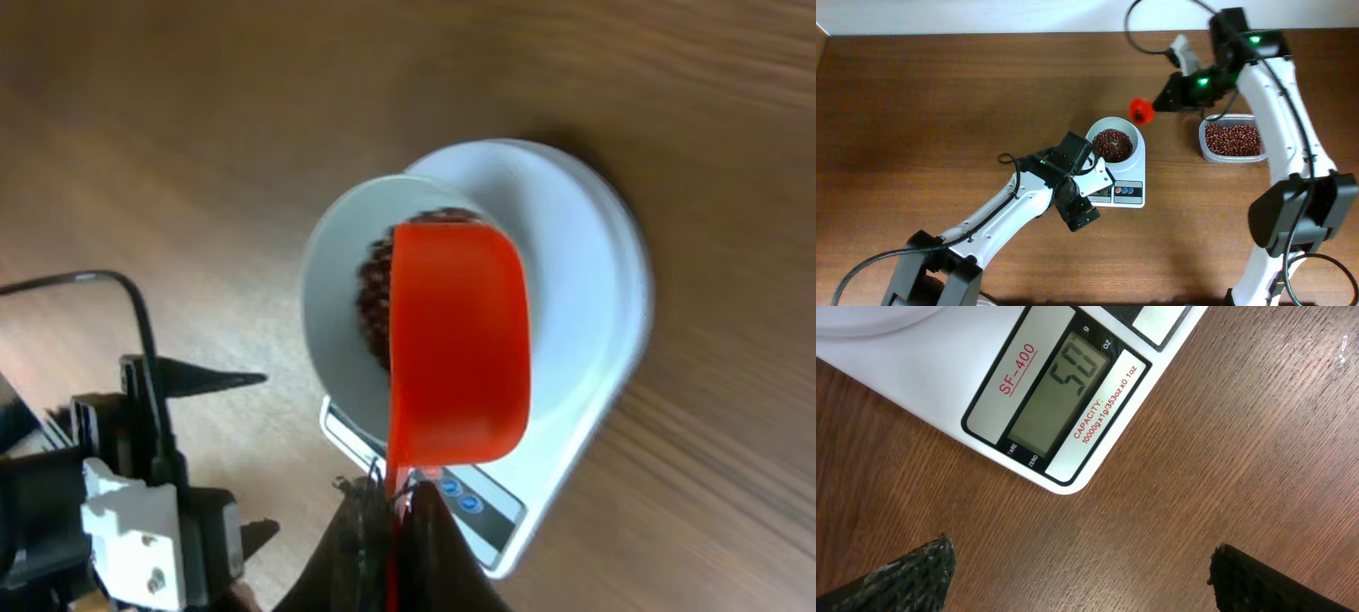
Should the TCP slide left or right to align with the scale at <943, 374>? Left, judging by the image.
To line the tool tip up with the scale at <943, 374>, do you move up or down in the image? Up from the camera's view.
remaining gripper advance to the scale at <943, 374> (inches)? 1.7 inches more.
